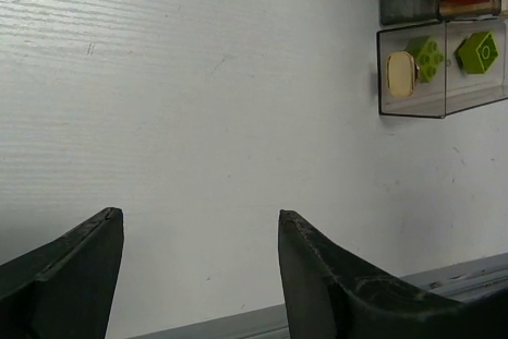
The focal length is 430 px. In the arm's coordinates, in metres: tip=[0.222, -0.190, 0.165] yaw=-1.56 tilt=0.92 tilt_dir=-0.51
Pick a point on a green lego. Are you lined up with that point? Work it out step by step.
Green lego: pixel (478, 52)
Going straight down, the gripper lands at: (80, 172)
Error right in the image ~ 0.395 m
Error up in the image ~ 0.101 m
Image right, in the arm's axes = (cos(yaw), sin(yaw)) = (cos(-1.56), sin(-1.56)) = (0.011, -1.000)
Image up, in the arm's axes = (-sin(yaw), cos(yaw)) = (1.000, 0.011)
Move = error right * image right + error up * image up = 0.395 * (0.011, -1.000) + 0.101 * (1.000, 0.011) = (0.105, -0.394) m
New position = tip + move = (0.222, -0.190) + (0.105, -0.394) = (0.327, -0.584) m
Distance to move = sqrt(0.105**2 + (-0.394)**2) = 0.408 m
Lined up (within 0.02 m)? 0.408 >= 0.02, so no
